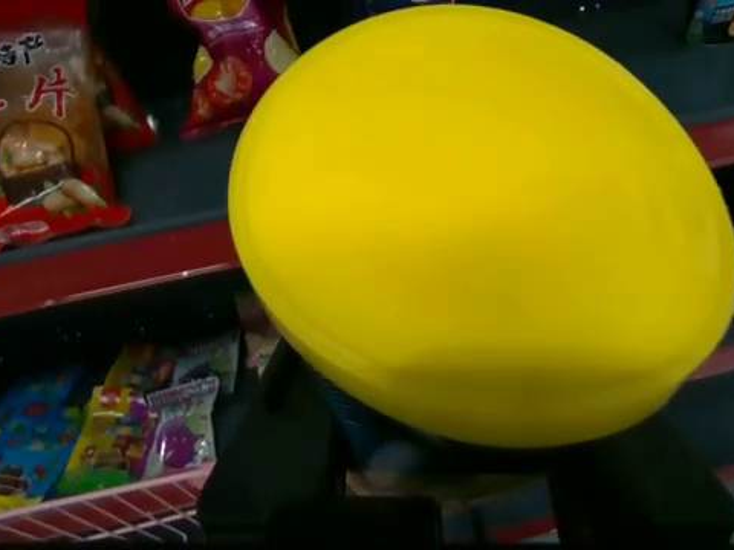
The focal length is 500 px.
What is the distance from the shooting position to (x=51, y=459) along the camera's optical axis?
2.448 ft

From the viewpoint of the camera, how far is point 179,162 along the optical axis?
1.681ft

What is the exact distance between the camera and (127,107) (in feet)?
1.797

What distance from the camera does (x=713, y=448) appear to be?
40.23 inches

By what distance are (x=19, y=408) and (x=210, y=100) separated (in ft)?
2.030

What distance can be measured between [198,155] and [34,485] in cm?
55.5

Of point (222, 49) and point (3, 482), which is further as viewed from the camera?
point (3, 482)

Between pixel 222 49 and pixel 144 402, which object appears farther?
pixel 144 402

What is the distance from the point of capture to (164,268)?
0.429m

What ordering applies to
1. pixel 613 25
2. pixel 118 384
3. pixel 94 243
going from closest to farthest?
1. pixel 94 243
2. pixel 613 25
3. pixel 118 384

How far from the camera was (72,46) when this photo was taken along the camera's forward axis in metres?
0.486

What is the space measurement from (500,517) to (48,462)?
797 mm

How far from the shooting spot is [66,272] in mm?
425

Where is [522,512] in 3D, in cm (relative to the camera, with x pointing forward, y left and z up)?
(99.5, -31.2, -48.1)

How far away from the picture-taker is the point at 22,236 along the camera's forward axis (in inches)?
16.90

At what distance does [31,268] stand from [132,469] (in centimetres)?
40.2

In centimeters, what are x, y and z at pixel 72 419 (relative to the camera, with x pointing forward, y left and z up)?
(79.3, 45.3, -22.2)
